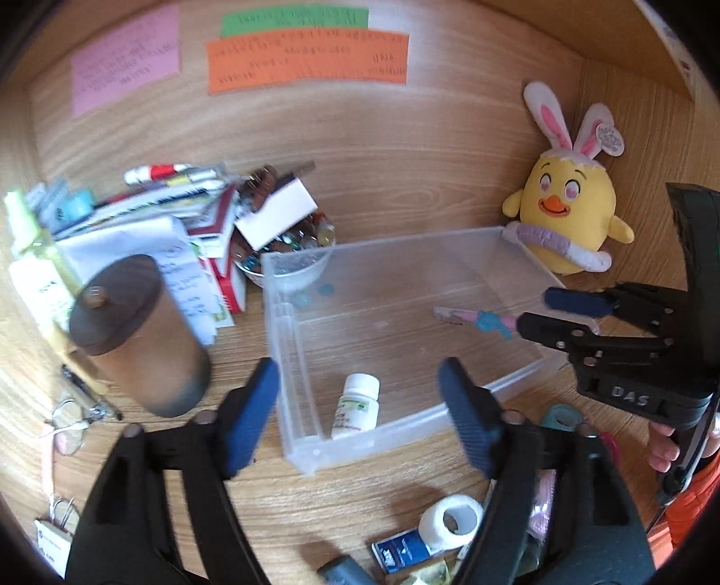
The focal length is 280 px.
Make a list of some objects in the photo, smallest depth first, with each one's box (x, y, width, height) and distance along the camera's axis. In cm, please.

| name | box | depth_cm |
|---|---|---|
| brown canister | [69, 255, 142, 162] | 11.9 |
| white pill bottle | [331, 373, 49, 66] | 17.3 |
| yellow plush toy | [502, 81, 132, 193] | 26.8 |
| clear plastic bin | [262, 227, 304, 247] | 27.9 |

